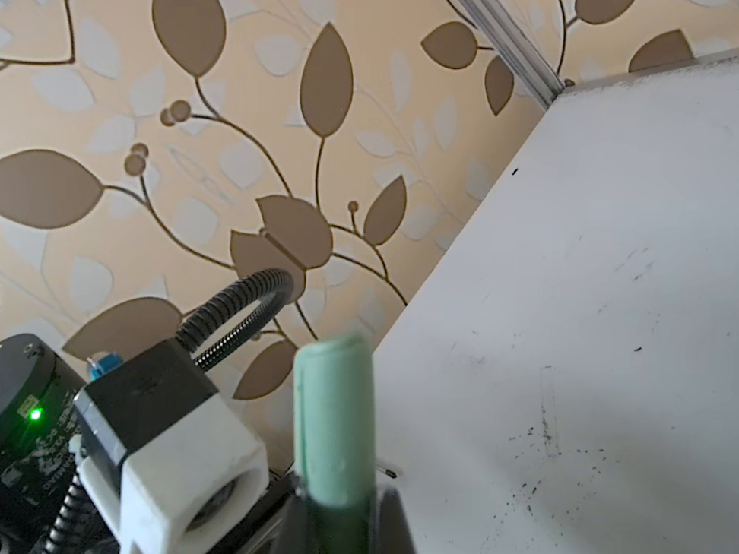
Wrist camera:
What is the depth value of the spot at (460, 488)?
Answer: ~49.1 centimeters
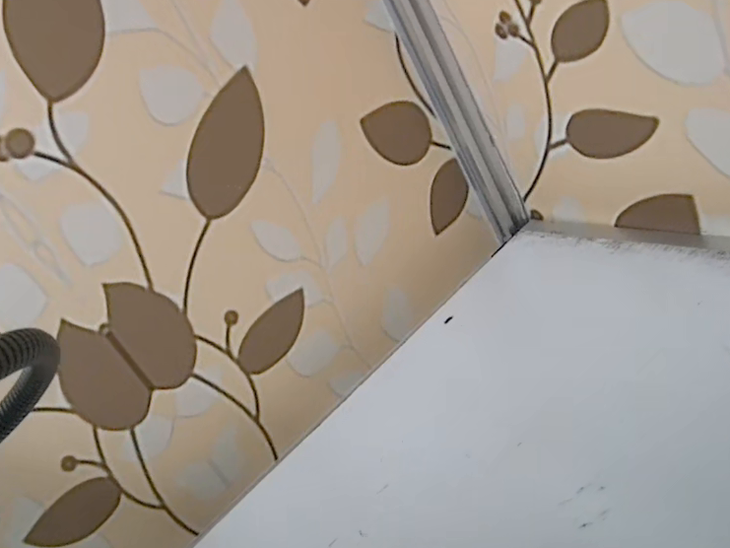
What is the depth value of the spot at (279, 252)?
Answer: ~76.4 centimeters
